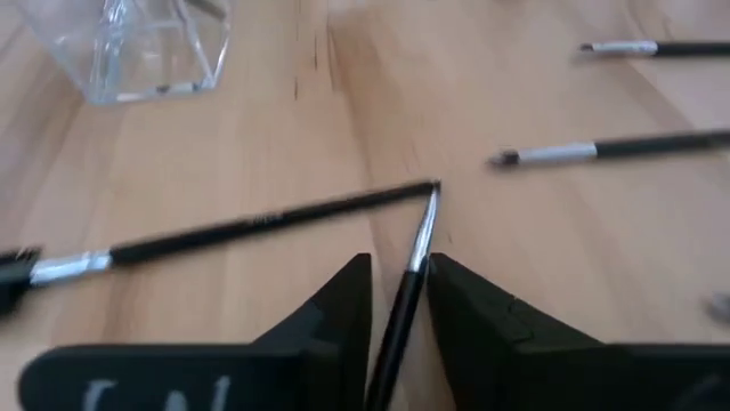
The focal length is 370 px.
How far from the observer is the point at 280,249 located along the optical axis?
0.358ft

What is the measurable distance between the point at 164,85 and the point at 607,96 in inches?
7.02

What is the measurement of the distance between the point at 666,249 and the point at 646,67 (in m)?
0.093

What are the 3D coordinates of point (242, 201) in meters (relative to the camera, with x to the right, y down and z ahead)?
(-0.041, -0.002, 0.121)

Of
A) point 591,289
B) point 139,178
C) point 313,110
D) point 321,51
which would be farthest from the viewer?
point 321,51

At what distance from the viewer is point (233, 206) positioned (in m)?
0.119

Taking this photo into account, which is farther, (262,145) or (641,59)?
(641,59)

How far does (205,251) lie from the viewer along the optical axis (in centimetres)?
11.0

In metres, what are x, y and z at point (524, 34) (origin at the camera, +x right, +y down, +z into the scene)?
(0.074, -0.083, 0.174)

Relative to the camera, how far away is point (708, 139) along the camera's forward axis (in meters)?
0.131

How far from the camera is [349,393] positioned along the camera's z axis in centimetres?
6.7

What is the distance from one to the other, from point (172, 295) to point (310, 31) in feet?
0.451

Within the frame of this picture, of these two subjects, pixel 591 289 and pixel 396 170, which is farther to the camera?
pixel 396 170

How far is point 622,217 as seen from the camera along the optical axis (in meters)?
0.113

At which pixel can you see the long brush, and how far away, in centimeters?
[262,219], 11.4 centimeters

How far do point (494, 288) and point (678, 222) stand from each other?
0.246 ft

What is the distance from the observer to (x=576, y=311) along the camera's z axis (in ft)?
0.316

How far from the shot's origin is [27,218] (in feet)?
0.380
